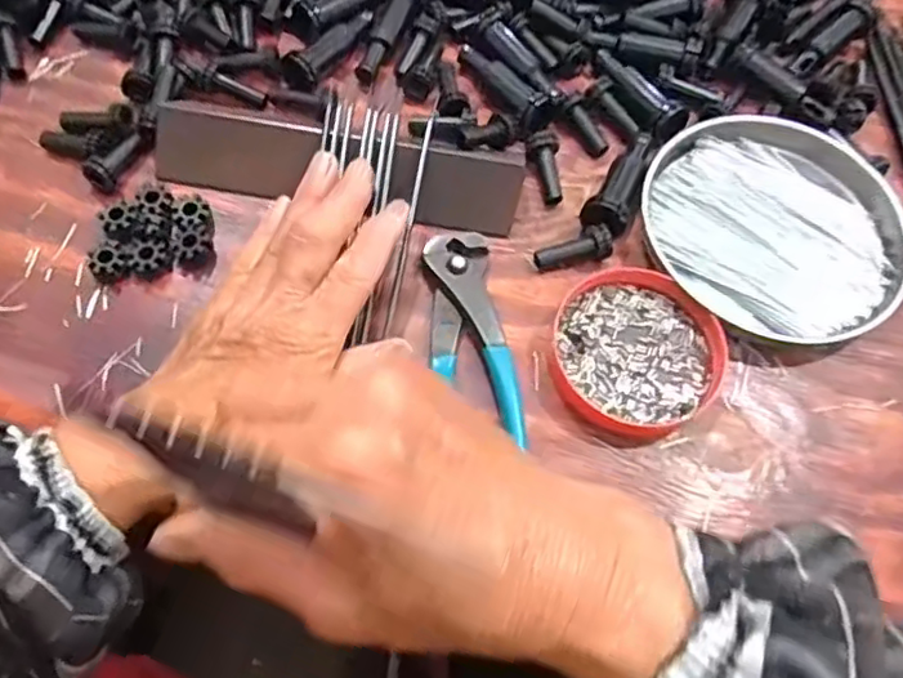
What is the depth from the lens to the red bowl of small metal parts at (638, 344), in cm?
34.5
